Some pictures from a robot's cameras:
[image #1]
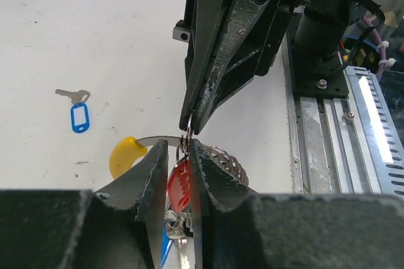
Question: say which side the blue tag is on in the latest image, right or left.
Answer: left

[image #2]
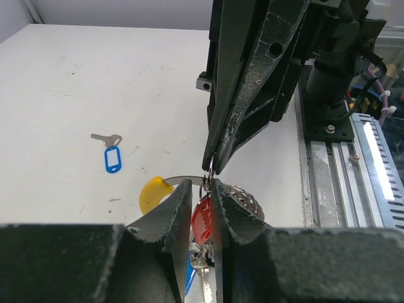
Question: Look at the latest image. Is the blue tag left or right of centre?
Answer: left

